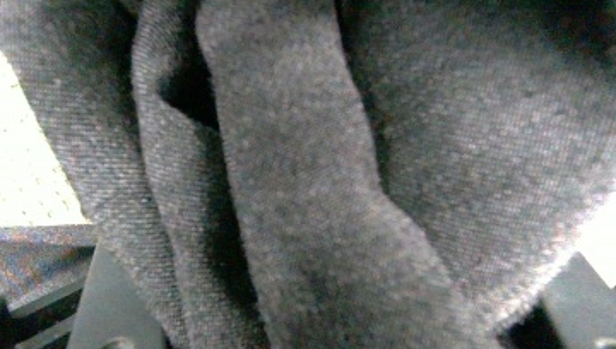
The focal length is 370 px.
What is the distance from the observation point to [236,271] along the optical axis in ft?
0.211

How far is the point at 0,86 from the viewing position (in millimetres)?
254

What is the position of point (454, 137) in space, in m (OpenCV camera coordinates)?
(0.024, -0.006, 0.062)

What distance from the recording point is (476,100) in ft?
0.207

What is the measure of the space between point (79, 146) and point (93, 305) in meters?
0.031

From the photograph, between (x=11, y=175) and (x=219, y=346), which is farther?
(x=11, y=175)

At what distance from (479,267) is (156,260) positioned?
55mm

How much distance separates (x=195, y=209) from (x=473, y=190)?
0.150 ft

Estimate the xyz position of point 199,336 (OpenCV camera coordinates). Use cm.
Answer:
(-1.8, 2.7, 6.1)

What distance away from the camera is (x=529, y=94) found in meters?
0.063

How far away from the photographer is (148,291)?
0.213 ft

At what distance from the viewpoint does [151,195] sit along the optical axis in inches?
2.57

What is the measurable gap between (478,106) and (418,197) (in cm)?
1.8

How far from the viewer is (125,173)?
0.064 meters

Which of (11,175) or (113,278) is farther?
(11,175)

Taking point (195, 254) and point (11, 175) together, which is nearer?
point (195, 254)

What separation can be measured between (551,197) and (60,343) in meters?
0.093

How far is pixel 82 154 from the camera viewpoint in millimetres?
62

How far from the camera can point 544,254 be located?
0.201 feet

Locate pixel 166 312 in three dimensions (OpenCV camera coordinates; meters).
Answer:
(-0.025, 0.024, 0.064)
